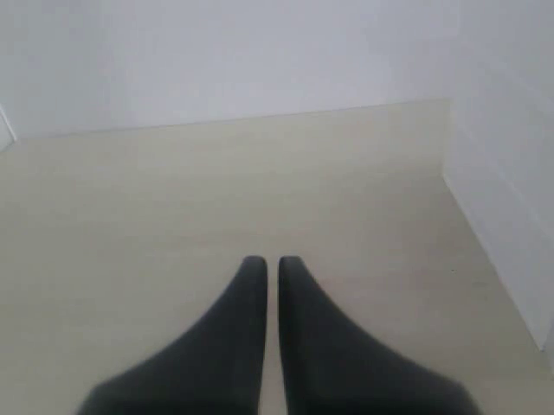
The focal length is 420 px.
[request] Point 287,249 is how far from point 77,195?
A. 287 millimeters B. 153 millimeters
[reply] A. 287 millimeters
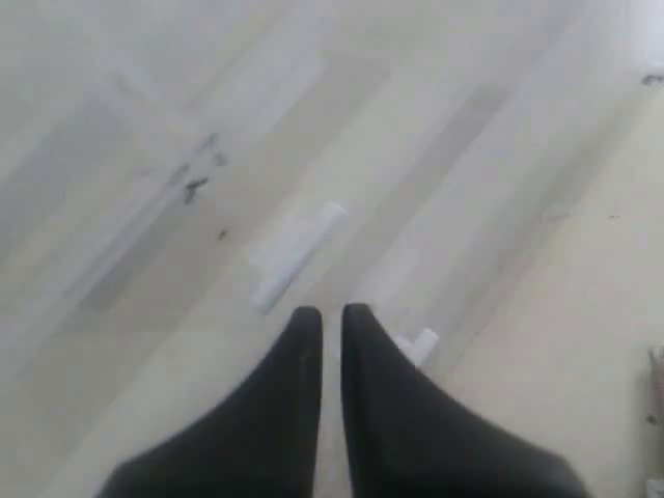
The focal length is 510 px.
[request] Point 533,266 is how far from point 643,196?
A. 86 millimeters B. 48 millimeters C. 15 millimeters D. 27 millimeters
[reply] B. 48 millimeters
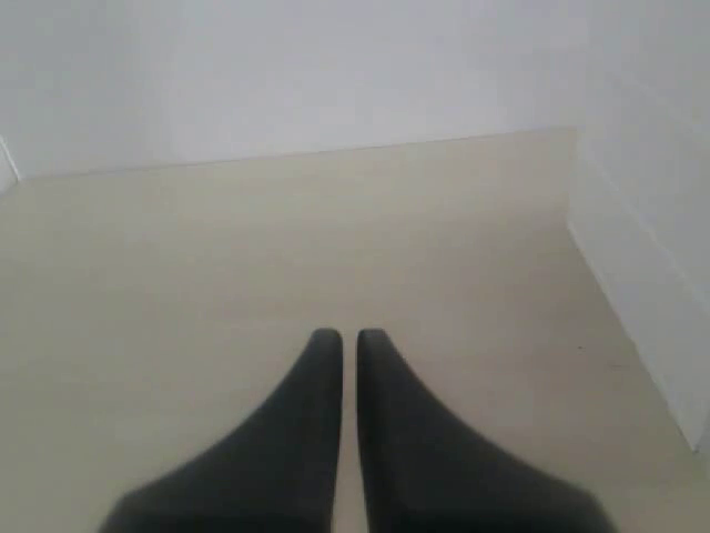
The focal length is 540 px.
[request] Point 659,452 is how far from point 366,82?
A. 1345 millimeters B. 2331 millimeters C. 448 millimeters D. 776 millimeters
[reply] C. 448 millimeters
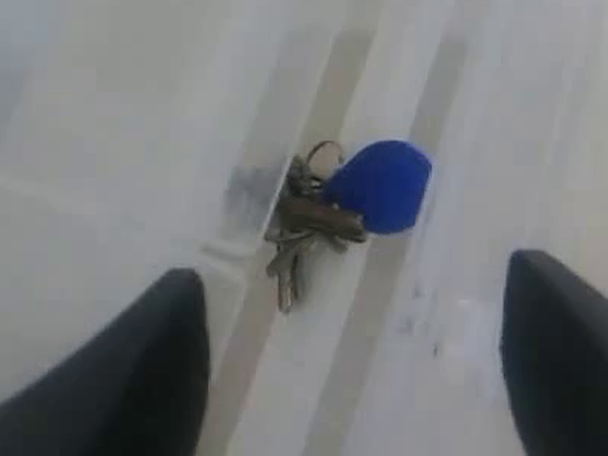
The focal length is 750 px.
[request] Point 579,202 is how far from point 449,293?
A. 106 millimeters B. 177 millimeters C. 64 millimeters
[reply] C. 64 millimeters
